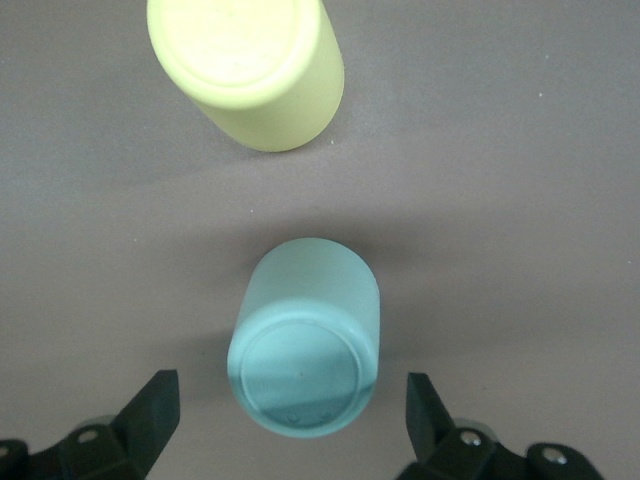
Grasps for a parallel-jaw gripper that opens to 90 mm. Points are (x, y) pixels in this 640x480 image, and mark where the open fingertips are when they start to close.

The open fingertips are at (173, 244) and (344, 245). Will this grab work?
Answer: No

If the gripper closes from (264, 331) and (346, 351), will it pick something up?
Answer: No

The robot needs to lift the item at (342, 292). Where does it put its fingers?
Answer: [[217, 313], [397, 348]]

